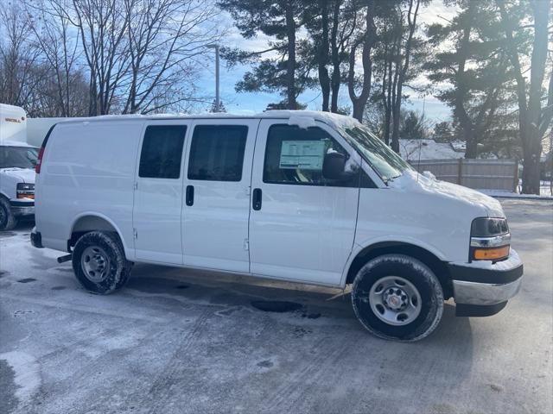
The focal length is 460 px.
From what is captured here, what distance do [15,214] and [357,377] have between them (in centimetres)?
918

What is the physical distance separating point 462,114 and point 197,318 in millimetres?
29024

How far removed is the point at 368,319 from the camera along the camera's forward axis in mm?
4430

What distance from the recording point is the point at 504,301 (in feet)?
13.6

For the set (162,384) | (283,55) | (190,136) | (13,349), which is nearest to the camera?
(162,384)

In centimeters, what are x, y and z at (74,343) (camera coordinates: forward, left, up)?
(428, 189, -129)

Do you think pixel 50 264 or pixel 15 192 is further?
pixel 15 192

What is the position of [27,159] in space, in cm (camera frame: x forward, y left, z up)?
(1130, 618, 119)

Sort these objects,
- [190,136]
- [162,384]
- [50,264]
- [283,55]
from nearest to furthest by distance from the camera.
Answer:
[162,384] → [190,136] → [50,264] → [283,55]

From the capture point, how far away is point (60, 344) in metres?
4.26

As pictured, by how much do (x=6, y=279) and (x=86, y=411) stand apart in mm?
4179

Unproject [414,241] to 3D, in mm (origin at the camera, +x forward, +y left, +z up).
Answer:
(4184, -1264, -321)

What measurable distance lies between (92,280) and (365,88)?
19703 mm

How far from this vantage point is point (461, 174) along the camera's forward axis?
82.1 ft

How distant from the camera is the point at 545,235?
1026cm

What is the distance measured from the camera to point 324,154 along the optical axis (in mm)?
4523

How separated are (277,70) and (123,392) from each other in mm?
21817

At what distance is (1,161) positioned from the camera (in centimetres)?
1094

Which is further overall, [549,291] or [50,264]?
[50,264]

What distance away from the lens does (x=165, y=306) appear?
5.34 metres

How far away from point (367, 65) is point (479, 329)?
1999 cm

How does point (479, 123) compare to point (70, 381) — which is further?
point (479, 123)

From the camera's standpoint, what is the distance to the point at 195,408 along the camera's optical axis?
126 inches
